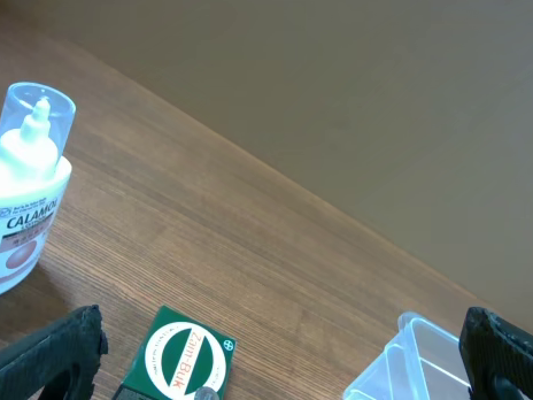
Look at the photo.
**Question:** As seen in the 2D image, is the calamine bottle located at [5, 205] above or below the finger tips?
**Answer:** above

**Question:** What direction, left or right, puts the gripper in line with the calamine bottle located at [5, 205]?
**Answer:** left

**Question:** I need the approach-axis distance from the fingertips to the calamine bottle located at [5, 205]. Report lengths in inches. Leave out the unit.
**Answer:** 3.7

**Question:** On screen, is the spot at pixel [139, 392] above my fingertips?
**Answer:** no

